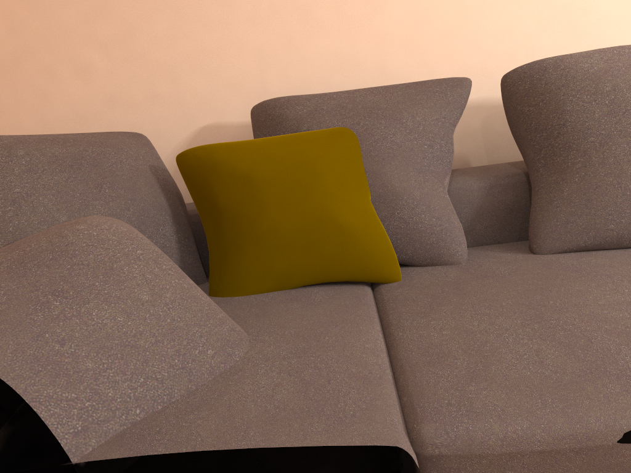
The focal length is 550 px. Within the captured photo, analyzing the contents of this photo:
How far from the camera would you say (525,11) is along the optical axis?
2.05 m

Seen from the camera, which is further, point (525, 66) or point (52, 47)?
point (52, 47)

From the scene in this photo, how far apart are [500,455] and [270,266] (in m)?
0.81

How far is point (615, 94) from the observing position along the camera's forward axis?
1536 mm

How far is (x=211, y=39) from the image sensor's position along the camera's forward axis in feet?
6.87

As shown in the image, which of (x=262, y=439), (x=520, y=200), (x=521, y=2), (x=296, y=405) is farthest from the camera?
(x=521, y=2)

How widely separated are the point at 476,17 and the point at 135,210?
1436 mm

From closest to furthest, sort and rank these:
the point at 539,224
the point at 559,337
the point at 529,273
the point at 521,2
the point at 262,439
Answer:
the point at 262,439, the point at 559,337, the point at 529,273, the point at 539,224, the point at 521,2

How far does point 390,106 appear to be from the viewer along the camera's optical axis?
5.72ft

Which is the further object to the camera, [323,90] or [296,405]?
[323,90]

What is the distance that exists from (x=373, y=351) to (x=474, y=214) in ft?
2.63

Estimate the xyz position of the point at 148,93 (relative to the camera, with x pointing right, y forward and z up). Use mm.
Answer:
(-656, 2151, 562)

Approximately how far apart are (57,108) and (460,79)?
5.07 ft

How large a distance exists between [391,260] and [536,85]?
2.27 ft

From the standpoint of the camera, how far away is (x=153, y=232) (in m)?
1.60

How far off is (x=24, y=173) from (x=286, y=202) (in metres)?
0.69

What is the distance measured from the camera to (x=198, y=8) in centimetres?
206

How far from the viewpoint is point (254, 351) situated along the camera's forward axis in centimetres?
118

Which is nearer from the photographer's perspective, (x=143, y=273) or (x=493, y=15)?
(x=143, y=273)

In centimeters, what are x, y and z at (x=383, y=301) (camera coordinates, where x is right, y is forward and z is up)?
(18, 145, -17)

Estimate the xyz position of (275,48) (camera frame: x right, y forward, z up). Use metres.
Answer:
(-0.16, 2.10, 0.72)

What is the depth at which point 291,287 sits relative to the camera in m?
1.54

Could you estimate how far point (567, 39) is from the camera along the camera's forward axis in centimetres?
208
